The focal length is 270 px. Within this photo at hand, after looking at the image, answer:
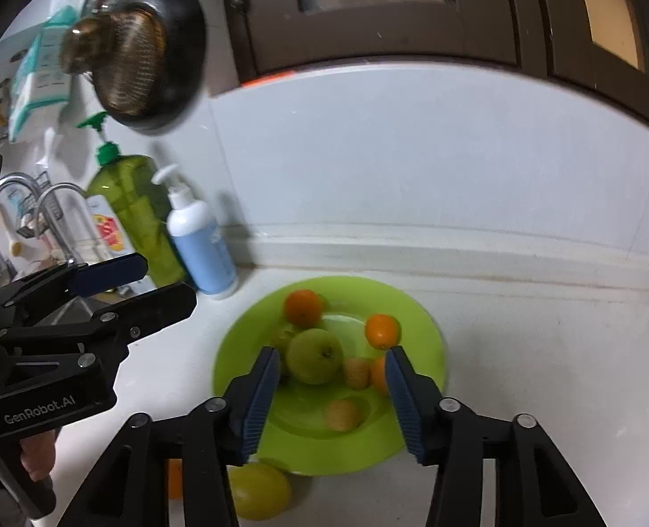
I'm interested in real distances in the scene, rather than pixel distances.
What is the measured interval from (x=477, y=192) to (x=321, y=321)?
0.227 m

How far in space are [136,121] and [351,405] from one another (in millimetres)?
424

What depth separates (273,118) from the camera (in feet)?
0.903

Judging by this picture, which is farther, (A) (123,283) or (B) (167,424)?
(A) (123,283)

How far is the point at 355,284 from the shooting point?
0.312m

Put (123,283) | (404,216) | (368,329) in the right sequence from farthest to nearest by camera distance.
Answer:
(404,216) → (368,329) → (123,283)

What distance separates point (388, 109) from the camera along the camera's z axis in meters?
0.240

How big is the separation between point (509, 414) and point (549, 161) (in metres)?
0.264

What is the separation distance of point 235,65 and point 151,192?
20.8 cm

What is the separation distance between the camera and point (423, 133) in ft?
0.805

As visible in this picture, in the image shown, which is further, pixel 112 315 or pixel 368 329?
pixel 368 329

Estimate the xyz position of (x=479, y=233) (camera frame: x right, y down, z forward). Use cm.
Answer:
(18.7, -3.8, 29.3)

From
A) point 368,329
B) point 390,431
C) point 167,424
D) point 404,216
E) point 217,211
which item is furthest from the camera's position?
point 217,211

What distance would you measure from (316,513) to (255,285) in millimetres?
295

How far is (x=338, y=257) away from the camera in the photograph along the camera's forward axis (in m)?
0.358

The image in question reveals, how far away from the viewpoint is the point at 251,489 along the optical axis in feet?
0.423

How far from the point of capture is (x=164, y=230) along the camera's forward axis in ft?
1.022

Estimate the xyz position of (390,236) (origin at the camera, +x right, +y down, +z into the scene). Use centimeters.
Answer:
(8.1, -3.4, 33.1)

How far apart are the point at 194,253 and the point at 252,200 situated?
0.106 meters

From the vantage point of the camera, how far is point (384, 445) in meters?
0.169

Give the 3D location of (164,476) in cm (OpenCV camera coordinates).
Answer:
(-4.7, 6.0, 5.1)

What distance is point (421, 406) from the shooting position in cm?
7.5

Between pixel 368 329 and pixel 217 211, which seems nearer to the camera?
pixel 368 329
